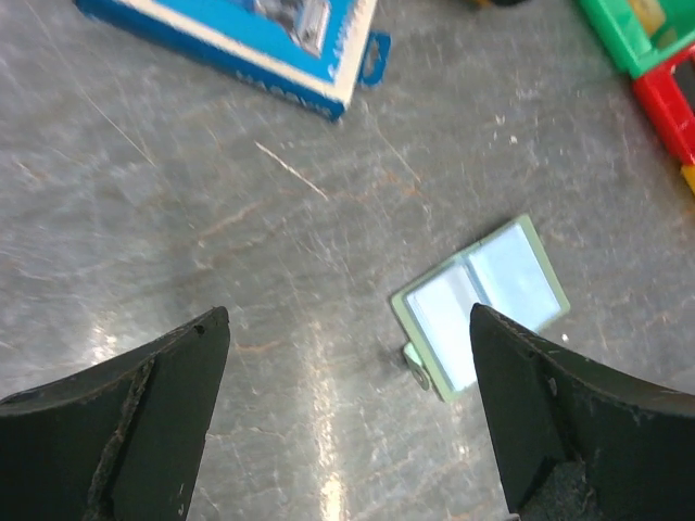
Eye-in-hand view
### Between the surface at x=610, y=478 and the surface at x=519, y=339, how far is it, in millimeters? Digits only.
44

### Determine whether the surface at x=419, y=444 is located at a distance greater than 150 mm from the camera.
yes

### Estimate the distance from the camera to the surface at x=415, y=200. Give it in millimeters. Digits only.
370

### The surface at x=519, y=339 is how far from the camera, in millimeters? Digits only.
110

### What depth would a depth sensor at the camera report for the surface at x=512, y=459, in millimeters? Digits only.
111

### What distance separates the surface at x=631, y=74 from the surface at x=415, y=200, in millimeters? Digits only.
319

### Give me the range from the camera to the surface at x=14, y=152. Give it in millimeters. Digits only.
263

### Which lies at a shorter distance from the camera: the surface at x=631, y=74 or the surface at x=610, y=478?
surface at x=610, y=478

